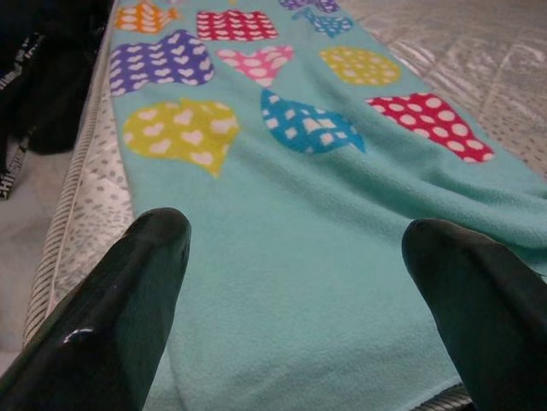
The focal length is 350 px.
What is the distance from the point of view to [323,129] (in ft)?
1.103

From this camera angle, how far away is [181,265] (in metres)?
0.095

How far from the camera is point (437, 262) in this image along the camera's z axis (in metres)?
0.087

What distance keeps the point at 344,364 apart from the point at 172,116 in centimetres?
27.9

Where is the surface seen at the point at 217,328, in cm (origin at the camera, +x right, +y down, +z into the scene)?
(-3.7, 7.6, 21.2)

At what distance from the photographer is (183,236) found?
0.306 ft

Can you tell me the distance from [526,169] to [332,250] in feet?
0.872

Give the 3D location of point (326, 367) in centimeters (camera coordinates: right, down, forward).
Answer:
(2.9, 9.8, 20.8)

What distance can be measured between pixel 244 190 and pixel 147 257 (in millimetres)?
227

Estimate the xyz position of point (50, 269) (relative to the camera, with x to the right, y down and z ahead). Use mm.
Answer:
(-161, 46, 245)

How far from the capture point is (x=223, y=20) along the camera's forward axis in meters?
0.620

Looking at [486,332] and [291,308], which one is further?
[291,308]

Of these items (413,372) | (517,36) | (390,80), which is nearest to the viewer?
(413,372)

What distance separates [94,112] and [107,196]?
143 millimetres

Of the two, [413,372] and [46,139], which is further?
[46,139]

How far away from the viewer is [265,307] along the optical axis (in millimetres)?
225

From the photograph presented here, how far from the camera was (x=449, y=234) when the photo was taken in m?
0.084

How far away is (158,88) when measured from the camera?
1.298 feet

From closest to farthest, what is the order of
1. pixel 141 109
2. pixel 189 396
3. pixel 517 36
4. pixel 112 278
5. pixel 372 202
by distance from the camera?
pixel 112 278 < pixel 189 396 < pixel 372 202 < pixel 141 109 < pixel 517 36

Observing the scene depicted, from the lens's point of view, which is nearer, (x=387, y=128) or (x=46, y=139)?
(x=387, y=128)

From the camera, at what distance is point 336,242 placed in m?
0.269

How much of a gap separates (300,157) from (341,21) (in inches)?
19.57

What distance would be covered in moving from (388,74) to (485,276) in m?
0.519
